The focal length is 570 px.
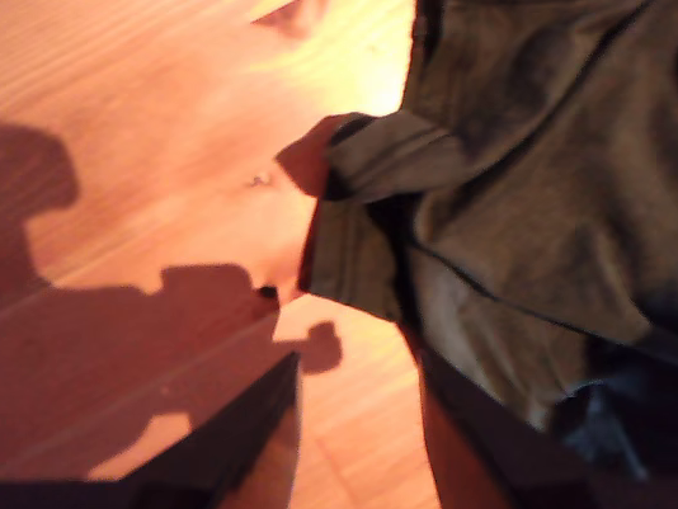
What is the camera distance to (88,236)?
7.80 inches

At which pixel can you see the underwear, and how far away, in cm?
(535, 185), 21.8 cm

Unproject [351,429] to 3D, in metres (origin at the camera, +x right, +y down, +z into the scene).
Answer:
(0.005, 0.068, 0.223)

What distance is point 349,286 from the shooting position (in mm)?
214

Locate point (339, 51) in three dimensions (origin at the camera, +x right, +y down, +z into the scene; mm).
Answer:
(0, -72, 202)

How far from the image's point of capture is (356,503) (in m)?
0.23

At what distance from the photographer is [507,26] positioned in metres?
0.21

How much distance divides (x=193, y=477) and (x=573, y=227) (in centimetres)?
18.4

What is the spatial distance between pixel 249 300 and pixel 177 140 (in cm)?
6.2

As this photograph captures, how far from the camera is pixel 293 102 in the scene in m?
0.20

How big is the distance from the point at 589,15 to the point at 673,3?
30 mm

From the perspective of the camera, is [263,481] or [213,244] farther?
[213,244]

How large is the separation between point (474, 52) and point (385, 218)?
6.9cm

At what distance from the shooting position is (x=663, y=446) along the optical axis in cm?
24.5

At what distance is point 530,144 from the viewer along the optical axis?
0.21 metres

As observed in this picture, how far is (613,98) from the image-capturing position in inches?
8.29

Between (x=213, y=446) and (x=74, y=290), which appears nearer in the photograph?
(x=213, y=446)

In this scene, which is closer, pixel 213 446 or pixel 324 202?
pixel 213 446
